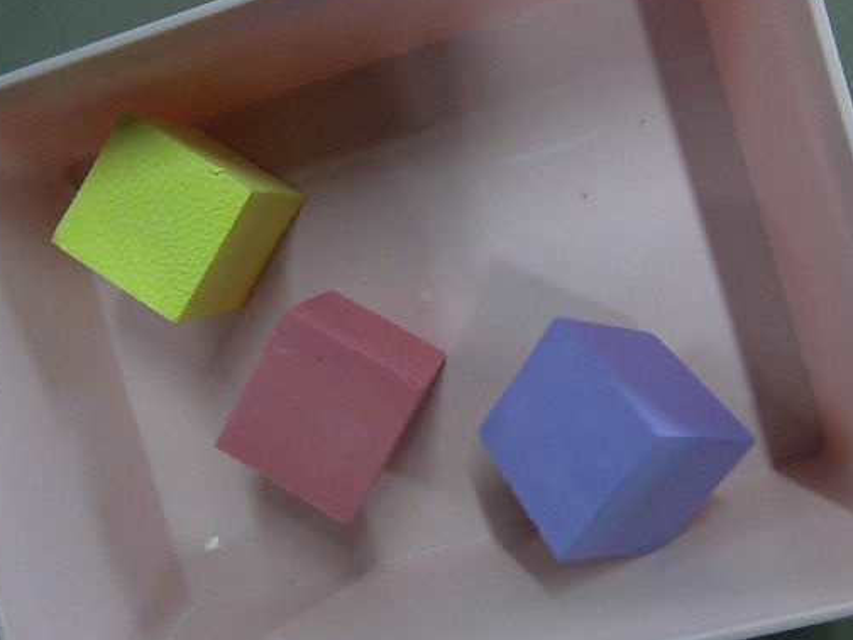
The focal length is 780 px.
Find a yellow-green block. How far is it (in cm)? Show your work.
Position in the image: (175, 217)
Edges: (92, 170), (259, 270)
Apparent span = sqrt((259 - 92)**2 + (270 - 170)**2) = 195 px
Physical span ~ 8.0 cm
Distance = focal length * physical span / apparent span = 780 * 8.0 / 195 = 32.0 cm
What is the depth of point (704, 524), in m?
0.32
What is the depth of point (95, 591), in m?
0.32
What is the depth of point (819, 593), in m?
0.25
